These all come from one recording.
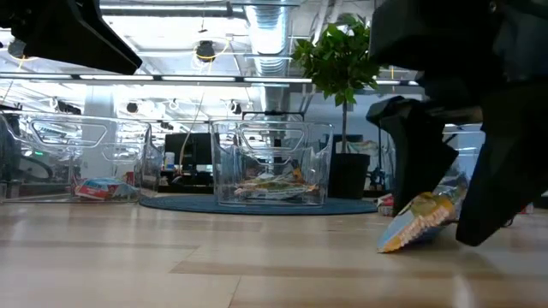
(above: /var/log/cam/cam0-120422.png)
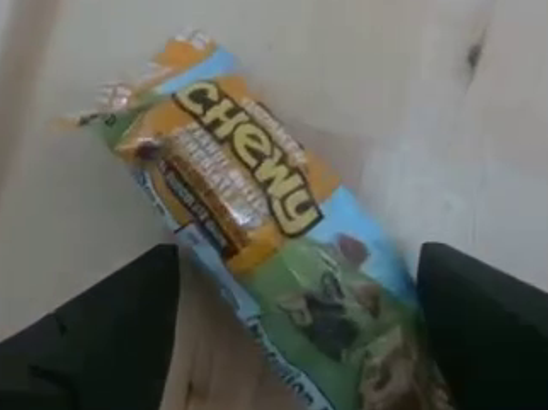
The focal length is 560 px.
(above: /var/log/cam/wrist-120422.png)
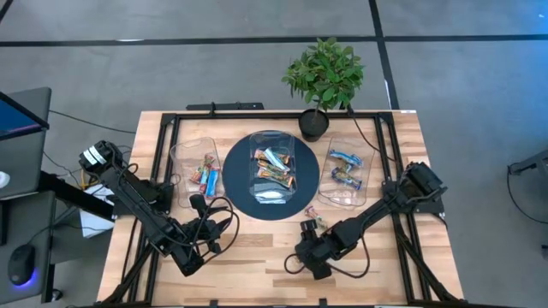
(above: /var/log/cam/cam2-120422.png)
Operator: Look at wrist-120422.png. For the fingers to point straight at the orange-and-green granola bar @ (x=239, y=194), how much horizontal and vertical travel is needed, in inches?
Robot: left 0.5, then up 0.7
